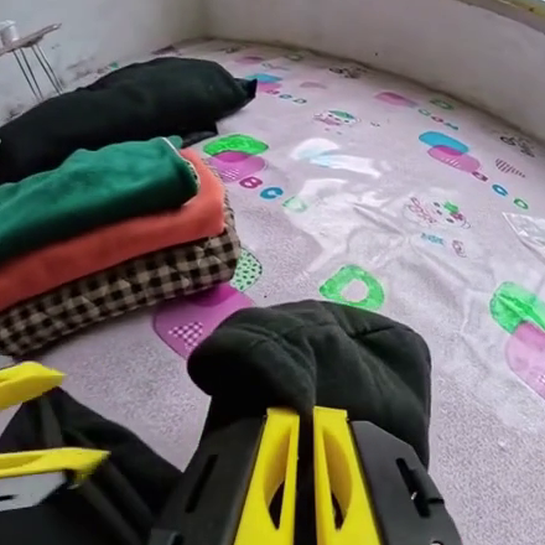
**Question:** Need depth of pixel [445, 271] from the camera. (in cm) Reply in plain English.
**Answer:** About 50.0cm.

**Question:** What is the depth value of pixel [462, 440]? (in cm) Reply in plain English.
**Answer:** About 31.7cm.

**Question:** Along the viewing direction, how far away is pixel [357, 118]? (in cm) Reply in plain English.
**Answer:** Pixel [357, 118] sits about 90.1cm away.

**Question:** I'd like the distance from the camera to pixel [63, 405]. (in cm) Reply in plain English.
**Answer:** 31.2cm, roughly.

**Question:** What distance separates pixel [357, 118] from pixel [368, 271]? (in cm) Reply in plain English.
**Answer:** Roughly 58.8cm.

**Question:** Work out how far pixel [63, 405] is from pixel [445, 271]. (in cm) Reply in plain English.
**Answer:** Approximately 54.1cm.

